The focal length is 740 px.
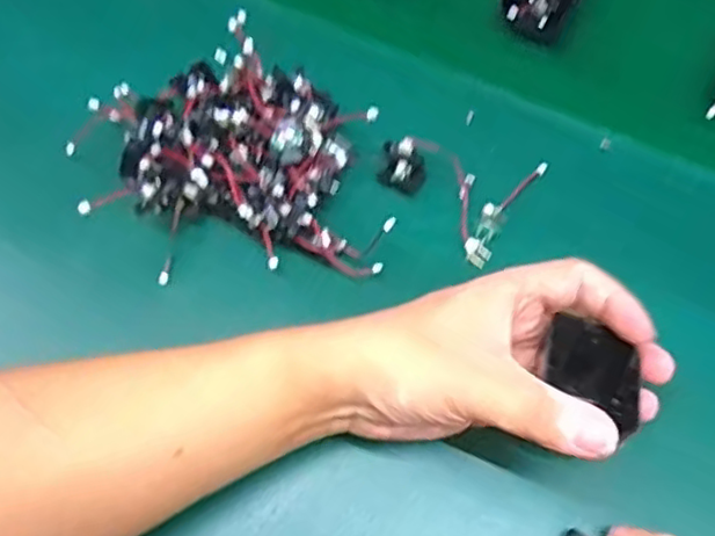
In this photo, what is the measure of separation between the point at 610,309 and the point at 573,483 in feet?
0.309

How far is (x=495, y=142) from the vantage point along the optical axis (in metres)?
0.448

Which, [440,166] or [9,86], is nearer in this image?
[440,166]

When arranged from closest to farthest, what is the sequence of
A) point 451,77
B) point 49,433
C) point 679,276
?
point 49,433, point 679,276, point 451,77

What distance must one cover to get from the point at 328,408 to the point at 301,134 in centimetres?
15.5

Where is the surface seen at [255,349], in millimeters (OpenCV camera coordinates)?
(-46, 37, 342)

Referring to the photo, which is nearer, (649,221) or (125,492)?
(125,492)

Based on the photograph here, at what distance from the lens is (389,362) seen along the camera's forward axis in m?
0.328

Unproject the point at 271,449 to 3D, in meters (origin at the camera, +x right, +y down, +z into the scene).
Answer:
(-0.039, 0.083, 0.340)

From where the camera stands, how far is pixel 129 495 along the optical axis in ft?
1.063

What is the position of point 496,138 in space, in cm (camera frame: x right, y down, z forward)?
(8.5, -7.9, 44.9)

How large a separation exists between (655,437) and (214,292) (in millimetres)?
258

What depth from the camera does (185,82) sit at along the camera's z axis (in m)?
0.450

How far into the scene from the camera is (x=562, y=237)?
427 millimetres

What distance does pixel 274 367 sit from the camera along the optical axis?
337mm

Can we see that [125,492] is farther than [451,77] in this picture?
No

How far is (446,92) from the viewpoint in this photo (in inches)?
18.54

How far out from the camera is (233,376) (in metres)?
0.335

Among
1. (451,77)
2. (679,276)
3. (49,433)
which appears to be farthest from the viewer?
(451,77)

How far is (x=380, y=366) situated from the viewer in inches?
12.94

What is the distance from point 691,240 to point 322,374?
241mm

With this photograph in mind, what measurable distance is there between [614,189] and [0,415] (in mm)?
340

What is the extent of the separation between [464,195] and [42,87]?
0.313 m
